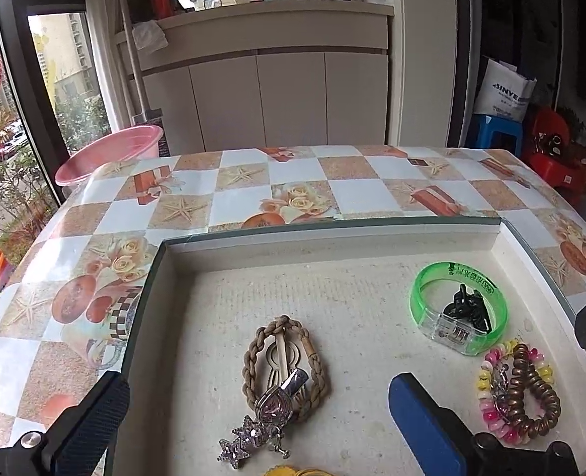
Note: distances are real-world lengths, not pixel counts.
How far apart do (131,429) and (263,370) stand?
0.266 ft

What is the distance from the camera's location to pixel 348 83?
126.3 cm

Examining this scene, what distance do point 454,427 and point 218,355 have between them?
0.473 ft

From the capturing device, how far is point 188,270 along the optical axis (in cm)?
22.9

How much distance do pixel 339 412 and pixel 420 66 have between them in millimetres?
1372

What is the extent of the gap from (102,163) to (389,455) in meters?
1.21

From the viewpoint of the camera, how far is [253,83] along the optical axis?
123.5 centimetres

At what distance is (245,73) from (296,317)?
4.194 ft

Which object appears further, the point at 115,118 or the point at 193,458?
the point at 115,118

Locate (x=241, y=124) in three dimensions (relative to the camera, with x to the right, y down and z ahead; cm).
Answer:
(-22.2, -53.1, 135.4)

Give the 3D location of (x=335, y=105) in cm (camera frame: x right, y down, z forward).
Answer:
(20.3, -60.8, 132.9)

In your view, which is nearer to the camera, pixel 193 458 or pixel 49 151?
pixel 193 458

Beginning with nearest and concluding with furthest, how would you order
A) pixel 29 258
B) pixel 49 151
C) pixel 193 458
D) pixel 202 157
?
pixel 193 458 < pixel 29 258 < pixel 202 157 < pixel 49 151

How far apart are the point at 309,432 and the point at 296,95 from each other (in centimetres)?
136.7

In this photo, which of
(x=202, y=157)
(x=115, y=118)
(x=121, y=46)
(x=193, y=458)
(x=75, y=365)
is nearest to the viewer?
(x=193, y=458)

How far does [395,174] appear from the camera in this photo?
364mm

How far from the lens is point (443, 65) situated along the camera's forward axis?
3.565ft

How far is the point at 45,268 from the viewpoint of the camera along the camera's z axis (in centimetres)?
23.1

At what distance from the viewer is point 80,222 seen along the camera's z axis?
292 millimetres

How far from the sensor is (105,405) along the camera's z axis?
2.92 inches

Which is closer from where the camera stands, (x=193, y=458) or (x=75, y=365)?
(x=193, y=458)

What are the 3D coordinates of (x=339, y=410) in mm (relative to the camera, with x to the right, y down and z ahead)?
(27, 90, 145)

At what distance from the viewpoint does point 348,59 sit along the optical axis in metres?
1.19
